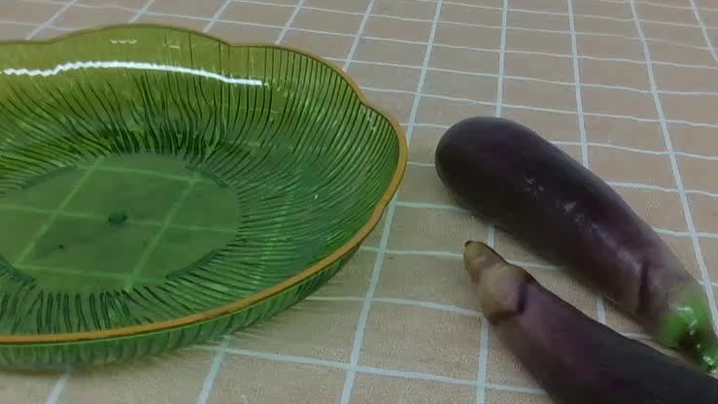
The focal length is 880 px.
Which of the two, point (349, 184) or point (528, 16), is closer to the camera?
point (349, 184)

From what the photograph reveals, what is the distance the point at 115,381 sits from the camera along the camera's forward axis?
28.7cm

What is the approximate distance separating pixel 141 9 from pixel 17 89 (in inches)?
6.38

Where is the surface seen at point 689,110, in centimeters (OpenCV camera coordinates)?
(17.9, -5.0, 47.0)

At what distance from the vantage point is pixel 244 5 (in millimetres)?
561

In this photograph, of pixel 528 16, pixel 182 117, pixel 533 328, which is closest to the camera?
pixel 533 328

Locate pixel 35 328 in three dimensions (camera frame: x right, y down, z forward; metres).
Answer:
(-0.109, 0.043, 0.305)

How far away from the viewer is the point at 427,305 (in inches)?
12.78

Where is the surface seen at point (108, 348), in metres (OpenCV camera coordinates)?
(-0.077, 0.045, 0.277)

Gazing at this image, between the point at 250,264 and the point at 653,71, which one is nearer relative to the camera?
the point at 250,264

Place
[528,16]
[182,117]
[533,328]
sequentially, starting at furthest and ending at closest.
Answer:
[528,16]
[182,117]
[533,328]

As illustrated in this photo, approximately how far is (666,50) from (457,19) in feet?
0.428

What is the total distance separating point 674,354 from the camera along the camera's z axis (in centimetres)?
30.8

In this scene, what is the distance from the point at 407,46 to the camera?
1.706 feet

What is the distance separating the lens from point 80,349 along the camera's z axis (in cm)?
27.2

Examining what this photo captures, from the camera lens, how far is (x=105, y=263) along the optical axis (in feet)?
1.103

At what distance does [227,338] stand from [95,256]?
68mm

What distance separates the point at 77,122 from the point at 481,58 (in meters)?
0.229

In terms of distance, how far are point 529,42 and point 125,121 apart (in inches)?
9.87

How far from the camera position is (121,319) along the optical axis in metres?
0.311

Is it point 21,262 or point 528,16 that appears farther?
point 528,16

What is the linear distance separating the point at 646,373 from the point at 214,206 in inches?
7.40

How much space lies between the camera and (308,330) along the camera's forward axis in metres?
0.311
